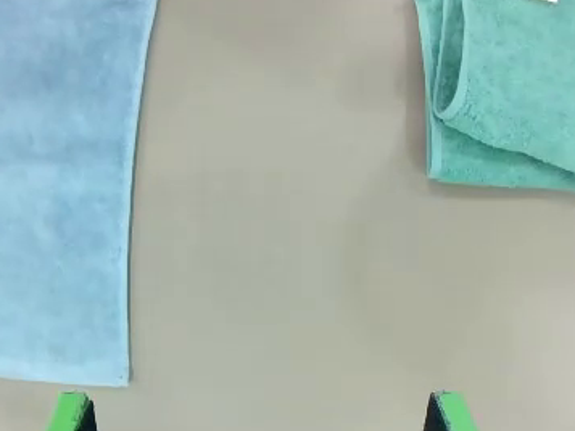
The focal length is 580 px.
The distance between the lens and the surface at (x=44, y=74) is 446 mm.
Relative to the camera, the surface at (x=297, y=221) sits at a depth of 442 mm.
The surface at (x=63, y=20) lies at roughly 445 mm from the camera.
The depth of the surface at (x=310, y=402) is 445 mm.
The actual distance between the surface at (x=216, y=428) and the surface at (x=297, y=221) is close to 180 mm.
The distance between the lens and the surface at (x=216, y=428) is 448 mm.
